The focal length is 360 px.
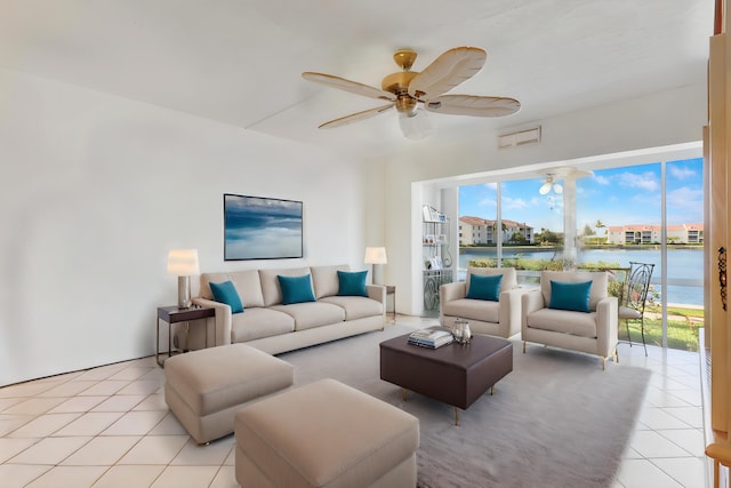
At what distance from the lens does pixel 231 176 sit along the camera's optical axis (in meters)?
4.66

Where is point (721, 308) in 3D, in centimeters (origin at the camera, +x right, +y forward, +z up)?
(81, 82, -15)

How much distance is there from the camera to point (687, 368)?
353cm

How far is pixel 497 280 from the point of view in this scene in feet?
15.6

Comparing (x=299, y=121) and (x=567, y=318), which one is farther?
(x=299, y=121)

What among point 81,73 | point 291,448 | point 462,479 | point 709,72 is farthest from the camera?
point 81,73

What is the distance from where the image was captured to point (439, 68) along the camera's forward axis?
208 cm

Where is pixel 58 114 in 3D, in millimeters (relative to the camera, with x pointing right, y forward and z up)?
(-2921, 3400, 1229)

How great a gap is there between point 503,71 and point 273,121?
2.72 meters

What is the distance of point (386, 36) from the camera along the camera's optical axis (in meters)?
2.59

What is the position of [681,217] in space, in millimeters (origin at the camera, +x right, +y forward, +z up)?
(3811, 4309, 317)

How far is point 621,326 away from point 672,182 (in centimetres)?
193

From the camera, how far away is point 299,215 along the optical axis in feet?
17.8

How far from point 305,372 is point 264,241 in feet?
7.01

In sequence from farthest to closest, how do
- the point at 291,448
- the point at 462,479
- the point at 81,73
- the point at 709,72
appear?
the point at 81,73 > the point at 462,479 > the point at 291,448 > the point at 709,72

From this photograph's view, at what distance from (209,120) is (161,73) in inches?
48.7

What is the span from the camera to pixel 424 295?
6316 millimetres

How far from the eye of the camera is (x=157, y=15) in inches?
93.7

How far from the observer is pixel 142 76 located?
3.25 meters

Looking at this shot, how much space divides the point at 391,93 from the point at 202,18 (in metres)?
1.38

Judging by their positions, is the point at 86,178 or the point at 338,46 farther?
the point at 86,178

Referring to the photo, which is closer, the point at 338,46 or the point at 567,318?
the point at 338,46

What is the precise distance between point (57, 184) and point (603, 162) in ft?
21.0
